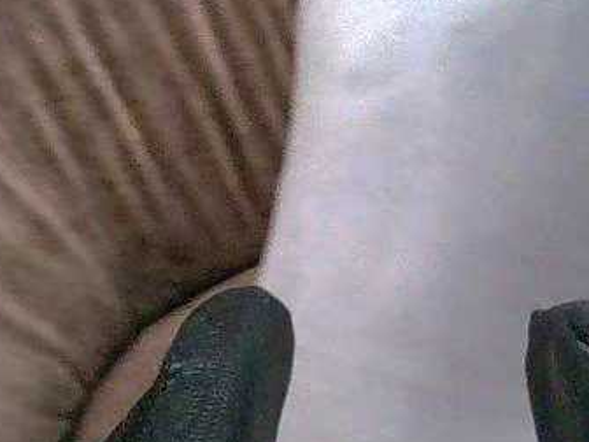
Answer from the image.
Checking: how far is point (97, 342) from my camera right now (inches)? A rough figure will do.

24 in.

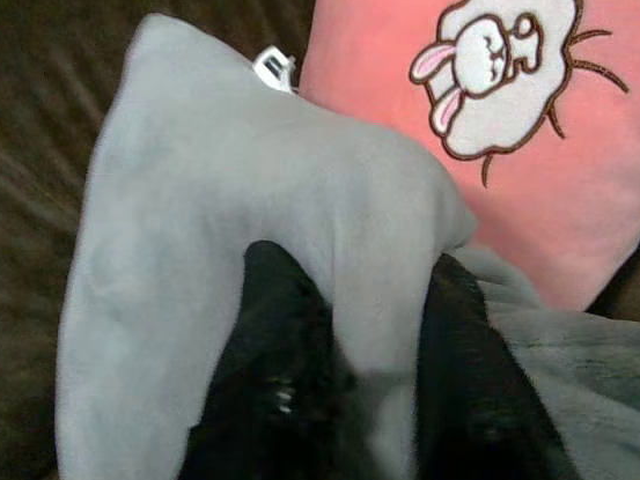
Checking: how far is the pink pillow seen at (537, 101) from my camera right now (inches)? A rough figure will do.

8 in.

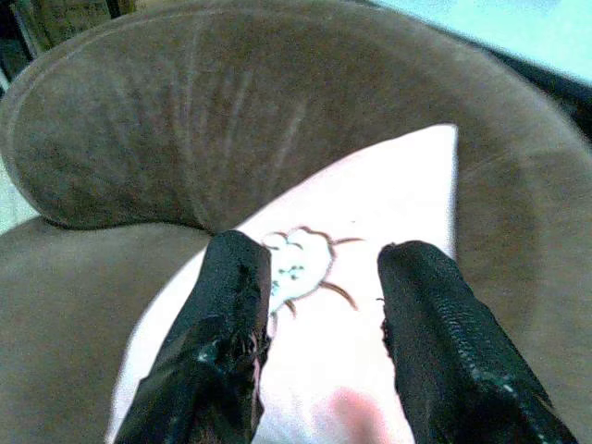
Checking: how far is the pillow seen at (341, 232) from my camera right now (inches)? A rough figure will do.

9 in.

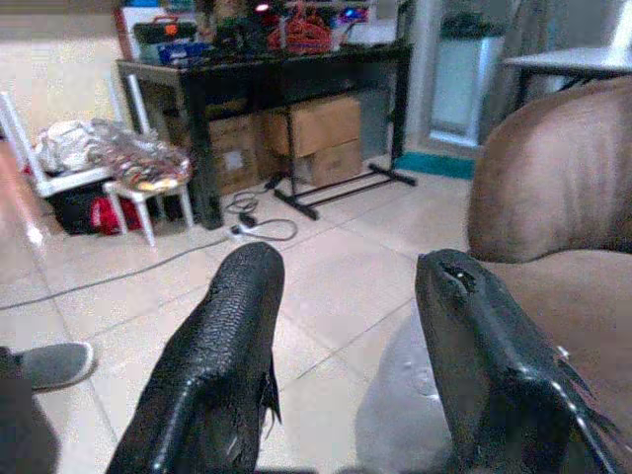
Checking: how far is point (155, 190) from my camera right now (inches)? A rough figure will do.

62 in.

